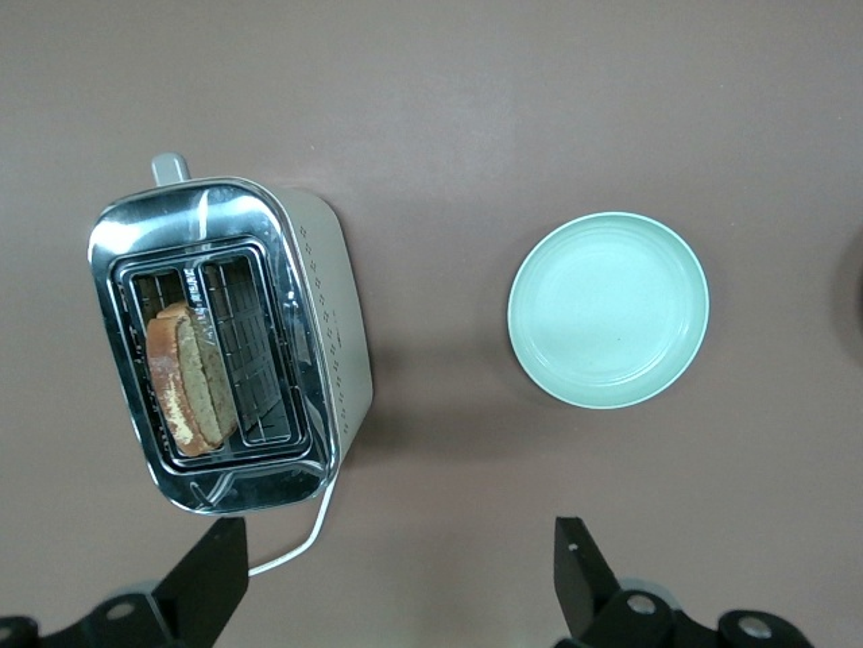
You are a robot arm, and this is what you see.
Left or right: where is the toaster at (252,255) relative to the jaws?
Left.
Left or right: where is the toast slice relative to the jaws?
Left.
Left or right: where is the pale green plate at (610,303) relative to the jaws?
Right.
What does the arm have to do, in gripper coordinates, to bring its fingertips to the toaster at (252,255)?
Left 11.6 cm, up 9.6 cm, forward 20.3 cm.
